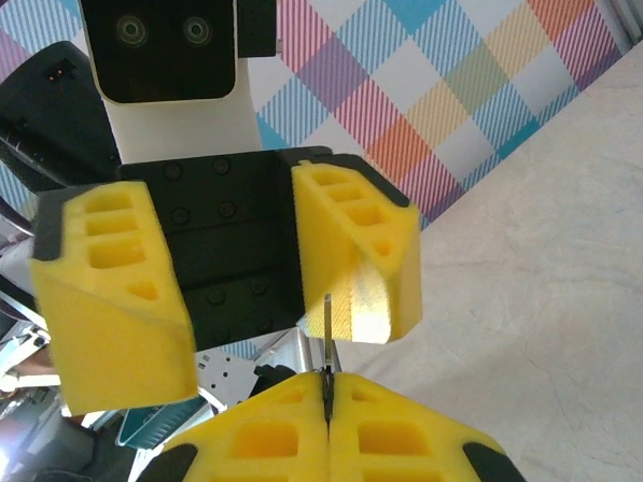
depth reading for pixel [231, 217] (mm) = 147
camera-nearest of pixel [51, 279] and pixel [153, 420] = pixel [51, 279]
sensor-to-pixel [115, 272] distance (mm) = 81
viewer distance to pixel [12, 193] (mm) = 673
depth to pixel [344, 440] (mm) = 65
Euclidean distance pixel [115, 272] to pixel [153, 420] (mm) = 932
pixel [537, 6] z-depth (mm) = 679
